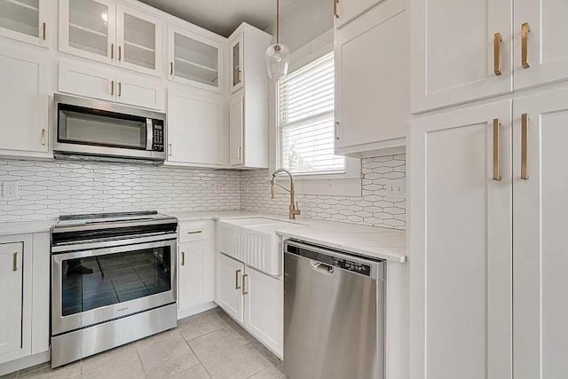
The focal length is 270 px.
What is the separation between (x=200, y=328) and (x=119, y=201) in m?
1.43

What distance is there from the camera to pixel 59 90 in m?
2.09

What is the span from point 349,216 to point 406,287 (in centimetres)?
101

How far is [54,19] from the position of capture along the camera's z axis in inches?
81.3

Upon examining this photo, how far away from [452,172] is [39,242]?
8.03 feet

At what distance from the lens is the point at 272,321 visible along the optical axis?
1.88m

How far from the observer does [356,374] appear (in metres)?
1.30

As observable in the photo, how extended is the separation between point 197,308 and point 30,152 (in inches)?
72.8

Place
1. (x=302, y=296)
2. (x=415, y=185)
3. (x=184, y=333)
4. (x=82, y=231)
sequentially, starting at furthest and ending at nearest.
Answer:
(x=184, y=333) > (x=82, y=231) > (x=302, y=296) > (x=415, y=185)

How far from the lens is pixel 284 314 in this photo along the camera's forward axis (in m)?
1.73

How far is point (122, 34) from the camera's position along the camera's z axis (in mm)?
2336

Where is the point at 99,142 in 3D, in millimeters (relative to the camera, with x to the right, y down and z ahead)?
(-1510, -386, 2229)

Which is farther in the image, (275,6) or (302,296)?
(275,6)

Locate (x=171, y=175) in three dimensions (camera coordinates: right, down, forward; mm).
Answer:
(-1235, -156, 2988)

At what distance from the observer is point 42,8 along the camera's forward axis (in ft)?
6.59

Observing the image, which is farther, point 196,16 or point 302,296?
point 196,16

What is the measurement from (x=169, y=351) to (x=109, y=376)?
386mm

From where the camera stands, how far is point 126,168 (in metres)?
2.70

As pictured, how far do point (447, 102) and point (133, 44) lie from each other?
8.50ft

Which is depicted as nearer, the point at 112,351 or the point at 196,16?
the point at 112,351

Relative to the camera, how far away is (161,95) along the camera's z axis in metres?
2.56

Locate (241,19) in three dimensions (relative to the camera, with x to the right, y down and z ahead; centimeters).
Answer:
(-45, -181, 288)

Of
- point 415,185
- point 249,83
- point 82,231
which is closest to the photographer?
point 415,185
